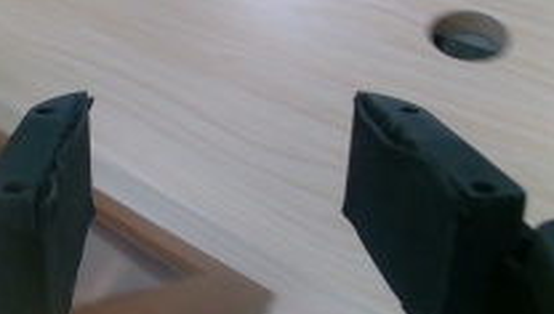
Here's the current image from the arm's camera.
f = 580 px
Q1. I need the actual distance from the surface at (430, 91) to the surface at (193, 264), not the on-screen one. No need to be exact.
A1. Approximately 8 in

Q2. Checking: how far is the surface at (235, 150) from my camera right now? No need to be exact.
A2. Approximately 14 in

Q3. From the camera, how far is the surface at (177, 33)? No need to be exact.
A3. Approximately 17 in

Q4. the surface at (193, 264) further from lens than the surface at (430, 91)
A4. No

Q5. Could you estimate how far the surface at (488, 118) is from the camera? No need to be exact.
A5. Approximately 14 in

Q6. Depth to the surface at (368, 299), please. No need to be exact.
A6. Approximately 12 in

Q7. quick q: the surface at (121, 176) under 10 in from the cam?
A7. No

